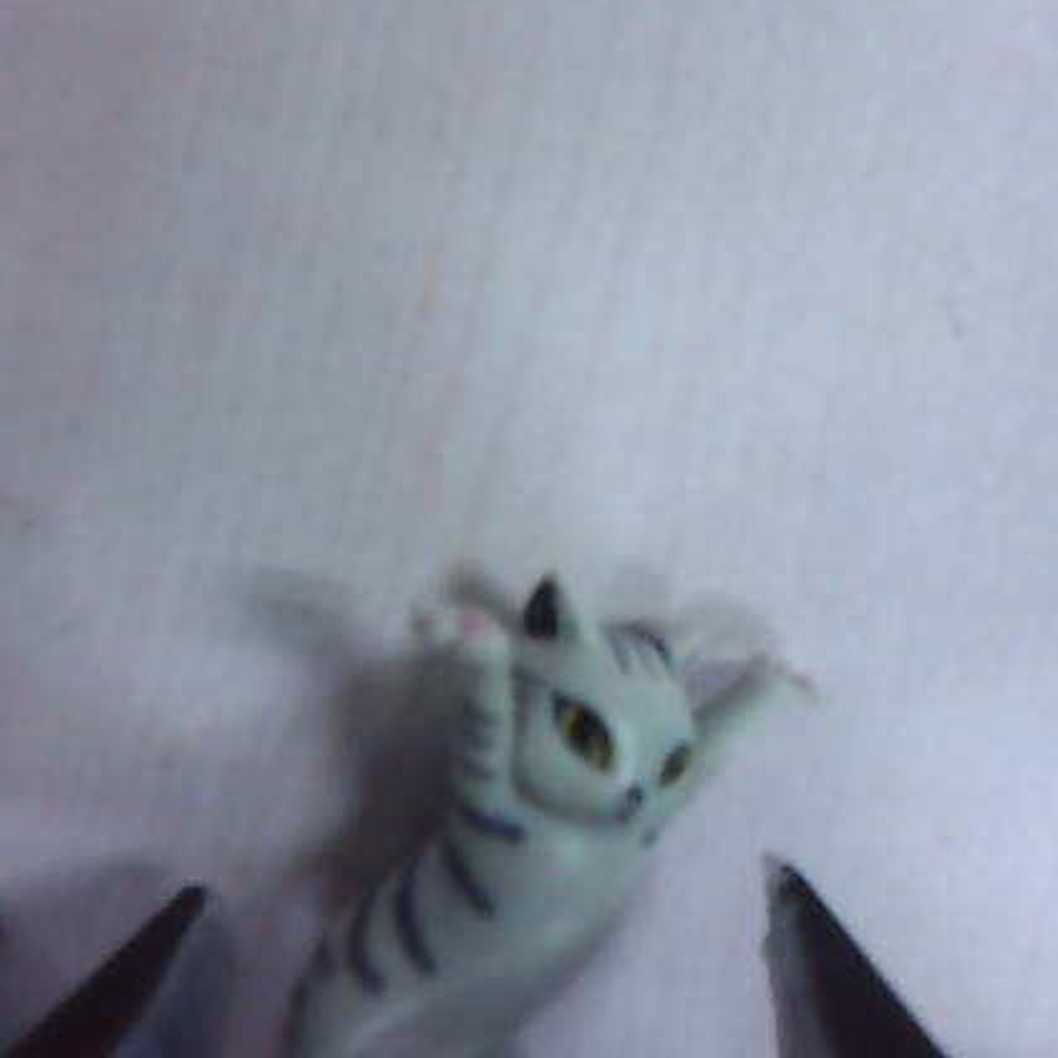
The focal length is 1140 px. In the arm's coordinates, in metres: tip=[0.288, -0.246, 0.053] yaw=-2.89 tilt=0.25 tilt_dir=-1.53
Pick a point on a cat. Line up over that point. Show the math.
Cat: at (532, 822)
Spot straight below the gripper: (494, 900)
Gap right in the picture ≈ 0.003 m
Gap up in the picture ≈ 0.007 m
Picture right, in the arm's axes = (cos(yaw), sin(yaw)) = (cos(-2.89), sin(-2.89)) = (-0.969, -0.249)
Picture up, in the arm's axes = (-sin(yaw), cos(yaw)) = (0.249, -0.969)
Move = gap right * picture right + gap up * picture up = 0.003 * (-0.969, -0.249) + 0.007 * (0.249, -0.969) = (-0.001, -0.008) m
Target = tip + move = (0.288, -0.246) + (-0.001, -0.008) = (0.287, -0.254) m
Length of the move = sqrt((-0.001)^2 + (-0.008)^2) = 0.008 m
Lined up before the move (within 0.02 m)? 0.008 < 0.02, so yes
